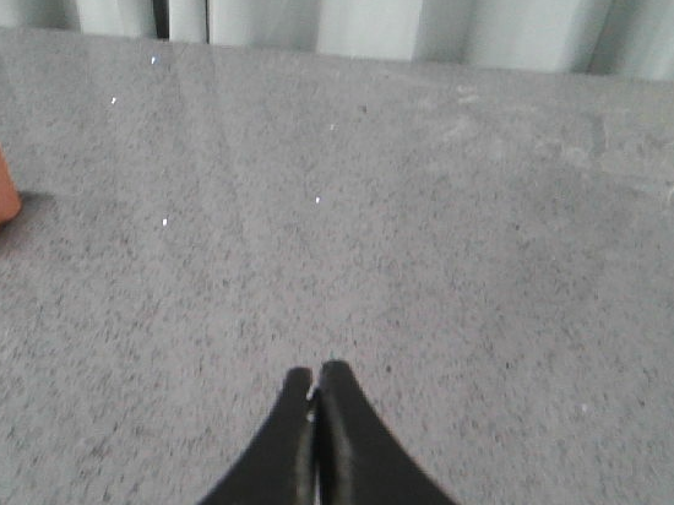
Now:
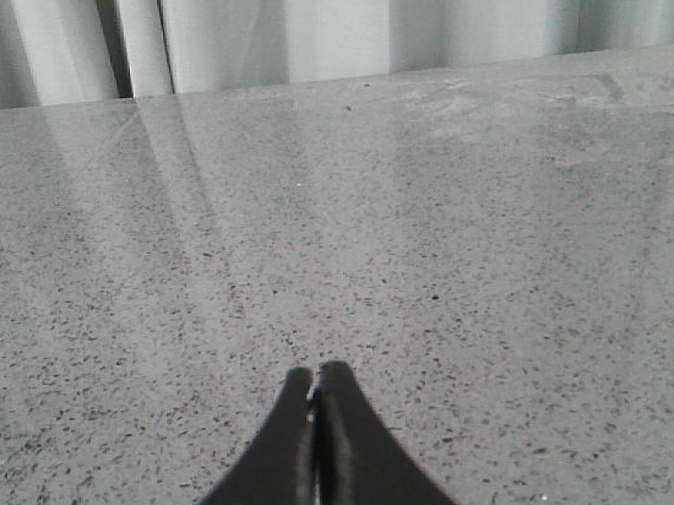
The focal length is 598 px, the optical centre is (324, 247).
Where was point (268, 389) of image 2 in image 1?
hidden
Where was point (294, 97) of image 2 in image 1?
[318, 78]
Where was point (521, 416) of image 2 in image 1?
hidden
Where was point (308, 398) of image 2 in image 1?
on the gripper
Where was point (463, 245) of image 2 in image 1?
[420, 317]
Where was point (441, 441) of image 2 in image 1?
out of view
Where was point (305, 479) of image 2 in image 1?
on the gripper
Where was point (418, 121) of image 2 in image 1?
[421, 146]
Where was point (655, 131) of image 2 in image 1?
[610, 211]
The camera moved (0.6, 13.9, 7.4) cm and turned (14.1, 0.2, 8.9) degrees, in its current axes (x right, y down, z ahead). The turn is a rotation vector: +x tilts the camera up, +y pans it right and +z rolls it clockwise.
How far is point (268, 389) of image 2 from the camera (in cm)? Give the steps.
Match in image 1: hidden, so can't triangulate
Estimated depth ≈ 23.8 cm
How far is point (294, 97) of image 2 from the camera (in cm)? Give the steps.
Match in image 1: (318, 78)
Lens distortion: small
Without the rotation = (318, 78) rotated by (-14.1, -0.2, -8.9) degrees = (302, 232)
Parallax in y = 232 − 97 = 135 px
Pixels from centre = 232 − 247 = -15 px
Depth = (focal length × move down − pixels from centre × move ahead) ÷ parallax = (598 × 13.9 − (-15) × 7.4) ÷ 135 = (8312.2 − (-111)) ÷ 135 = 8423.2 ÷ 135 = 62.4 cm
